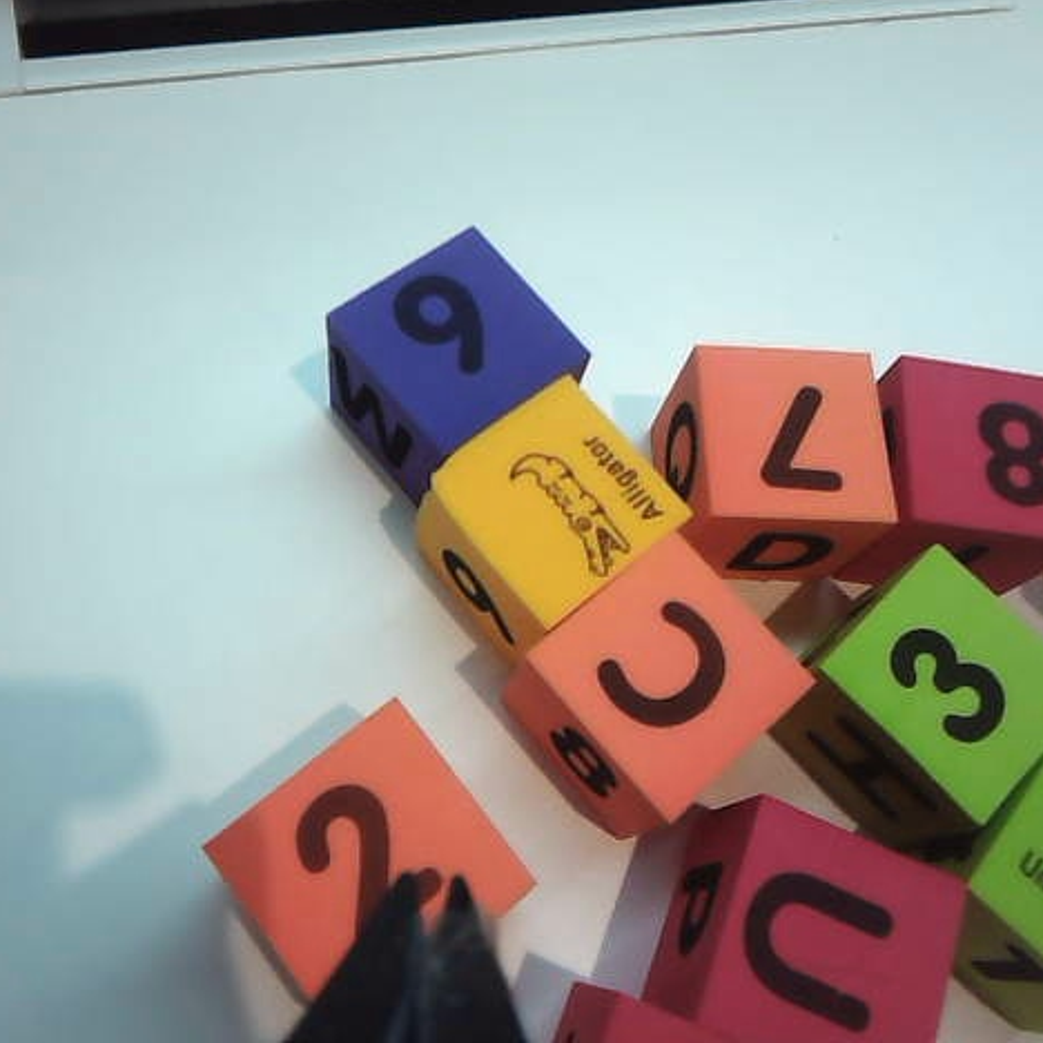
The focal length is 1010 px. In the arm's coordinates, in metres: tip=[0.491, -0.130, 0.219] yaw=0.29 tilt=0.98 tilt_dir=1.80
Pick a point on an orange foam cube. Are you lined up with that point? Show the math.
Orange foam cube: at (377, 810)
Going straight down, the gripper lands at: (416, 985)
Offset right in the image ≈ -0.010 m
Offset up in the image ≈ 0.031 m
Image right, in the arm's axes = (cos(yaw), sin(yaw)) = (cos(0.29), sin(0.29)) = (0.958, 0.286)
Image up, in the arm's axes = (-sin(yaw), cos(yaw)) = (-0.286, 0.958)
Move = offset right × image right + offset up × image up = -0.010 × (0.958, 0.286) + 0.031 × (-0.286, 0.958) = (-0.018, 0.027) m
Goal = tip + move = (0.491, -0.130) + (-0.018, 0.027) = (0.473, -0.103) m
Length of the move = √((-0.018)² + 0.027²) = 0.032 m
Lined up (within 0.02 m)? 0.032 ≥ 0.02, so no
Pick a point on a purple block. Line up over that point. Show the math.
Purple block: at (451, 342)
Going straight down, the gripper lands at: (416, 985)
Offset right in the image ≈ -0.002 m
Offset up in the image ≈ 0.149 m
Image right, in the arm's axes = (cos(yaw), sin(yaw)) = (cos(0.29), sin(0.29)) = (0.958, 0.286)
Image up, in the arm's axes = (-sin(yaw), cos(yaw)) = (-0.286, 0.958)
Move = offset right × image right + offset up × image up = -0.002 × (0.958, 0.286) + 0.149 × (-0.286, 0.958) = (-0.045, 0.142) m
Goal = tip + move = (0.491, -0.130) + (-0.045, 0.142) = (0.446, 0.012) m
Length of the move = √((-0.045)² + 0.142²) = 0.149 m
Lined up to begin with (within 0.02 m)? 0.149 ≥ 0.02, so no
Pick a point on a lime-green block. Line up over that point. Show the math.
Lime-green block: at (941, 663)
Going straight down, the gripper lands at: (416, 985)
Offset right in the image ≈ 0.123 m
Offset up in the image ≈ 0.072 m
Image right, in the arm's axes = (cos(yaw), sin(yaw)) = (cos(0.29), sin(0.29)) = (0.958, 0.286)
Image up, in the arm's axes = (-sin(yaw), cos(yaw)) = (-0.286, 0.958)
Move = offset right × image right + offset up × image up = 0.123 × (0.958, 0.286) + 0.072 × (-0.286, 0.958) = (0.097, 0.104) m
Goal = tip + move = (0.491, -0.130) + (0.097, 0.104) = (0.588, -0.026) m
Length of the move = √(0.097² + 0.104²) = 0.142 m
Lined up to begin with (within 0.02 m)? 0.142 ≥ 0.02, so no
